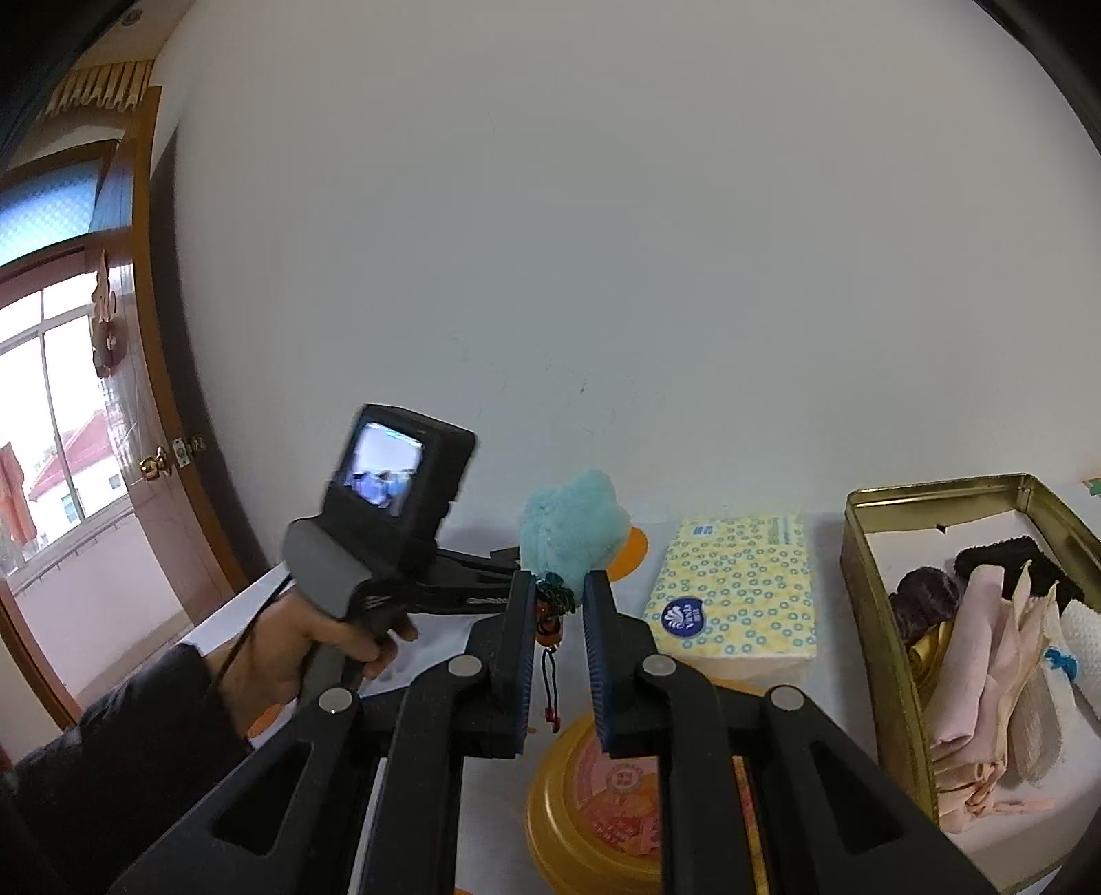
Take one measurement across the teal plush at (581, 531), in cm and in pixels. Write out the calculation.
Actual size ≈ 3.1 cm
Endpoints: (528, 500), (617, 553)
Apparent size = √((617 − 528)² + (553 − 500)²) = 104 px
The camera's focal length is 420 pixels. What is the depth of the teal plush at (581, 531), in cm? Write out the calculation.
Depth = focal length × actual size ÷ apparent size = 420 × 3.1 ÷ 104 = 12.5 cm
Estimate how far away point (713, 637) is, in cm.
17.6
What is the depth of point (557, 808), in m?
0.11
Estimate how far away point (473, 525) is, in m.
0.48
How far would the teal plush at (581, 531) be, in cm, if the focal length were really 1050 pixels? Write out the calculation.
Depth = focal length × actual size ÷ apparent size = 1050 × 3.1 ÷ 104 = 31.3 cm
